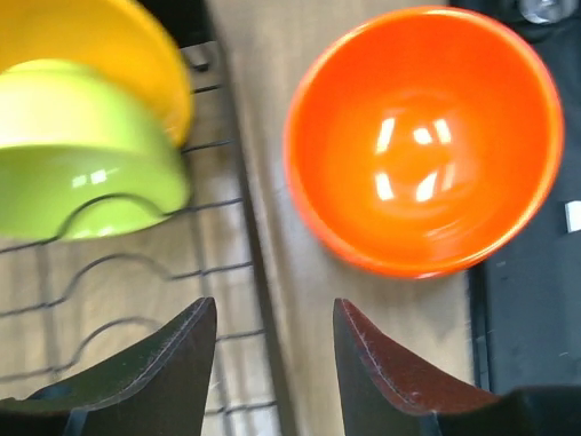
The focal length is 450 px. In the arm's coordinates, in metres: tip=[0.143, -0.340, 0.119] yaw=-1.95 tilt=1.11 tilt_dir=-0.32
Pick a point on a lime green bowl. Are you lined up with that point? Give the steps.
Lime green bowl: pixel (40, 141)
Going straight down, the gripper lands at: (306, 329)
Offset right in the image ≈ -0.086 m
Offset up in the image ≈ 0.063 m
Image right, in the arm's axes = (cos(yaw), sin(yaw)) = (cos(-1.95), sin(-1.95)) = (-0.370, -0.929)
Image up, in the arm's axes = (-sin(yaw), cos(yaw)) = (0.929, -0.370)
Move = offset right × image right + offset up × image up = -0.086 × (-0.370, -0.929) + 0.063 × (0.929, -0.370) = (0.090, 0.057) m
Target = tip + move = (0.143, -0.340) + (0.090, 0.057) = (0.233, -0.283) m
Distance to move = √(0.090² + 0.057²) = 0.107 m
Lined up (within 0.02 m)? 0.107 ≥ 0.02, so no
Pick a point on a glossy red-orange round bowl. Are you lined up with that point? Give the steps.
Glossy red-orange round bowl: pixel (423, 127)
Going straight down, the gripper lands at: (306, 329)
Offset right in the image ≈ 0.063 m
Offset up in the image ≈ 0.095 m
Image right, in the arm's axes = (cos(yaw), sin(yaw)) = (cos(-1.95), sin(-1.95)) = (-0.370, -0.929)
Image up, in the arm's axes = (-sin(yaw), cos(yaw)) = (0.929, -0.370)
Move = offset right × image right + offset up × image up = 0.063 × (-0.370, -0.929) + 0.095 × (0.929, -0.370) = (0.065, -0.094) m
Target = tip + move = (0.143, -0.340) + (0.065, -0.094) = (0.208, -0.434) m
Distance to move = √(0.065² + (-0.094)²) = 0.114 m
Lined up (within 0.02 m)? 0.114 ≥ 0.02, so no
